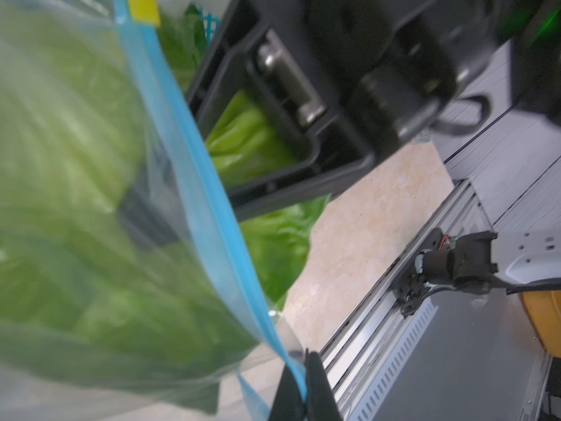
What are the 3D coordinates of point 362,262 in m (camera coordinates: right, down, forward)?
(0.145, 0.086, 0.403)

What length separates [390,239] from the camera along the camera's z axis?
44.1 cm

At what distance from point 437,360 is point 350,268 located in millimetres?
260

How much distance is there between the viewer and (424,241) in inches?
18.51

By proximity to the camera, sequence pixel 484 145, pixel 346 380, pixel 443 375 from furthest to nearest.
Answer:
pixel 484 145, pixel 443 375, pixel 346 380

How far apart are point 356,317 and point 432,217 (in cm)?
29.2

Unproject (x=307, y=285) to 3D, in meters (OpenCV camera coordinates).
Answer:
(0.042, 0.106, 0.349)

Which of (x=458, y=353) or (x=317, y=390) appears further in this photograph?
(x=458, y=353)

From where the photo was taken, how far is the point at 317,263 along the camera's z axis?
14.39 inches

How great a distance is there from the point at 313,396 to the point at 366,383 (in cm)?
37.9

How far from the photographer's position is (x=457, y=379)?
43.5 centimetres

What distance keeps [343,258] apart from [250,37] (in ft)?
1.162

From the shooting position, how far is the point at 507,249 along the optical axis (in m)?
0.306

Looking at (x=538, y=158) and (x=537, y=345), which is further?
(x=537, y=345)

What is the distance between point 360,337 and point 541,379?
630mm

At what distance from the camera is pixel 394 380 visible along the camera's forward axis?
37.9cm

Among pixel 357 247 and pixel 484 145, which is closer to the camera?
pixel 357 247

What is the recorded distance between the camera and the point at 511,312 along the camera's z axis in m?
0.557

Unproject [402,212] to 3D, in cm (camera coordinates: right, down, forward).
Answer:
(24.9, 0.5, 46.8)

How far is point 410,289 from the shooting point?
419 mm

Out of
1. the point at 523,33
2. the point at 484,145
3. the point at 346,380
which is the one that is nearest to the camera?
the point at 523,33

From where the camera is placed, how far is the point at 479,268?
0.329 m
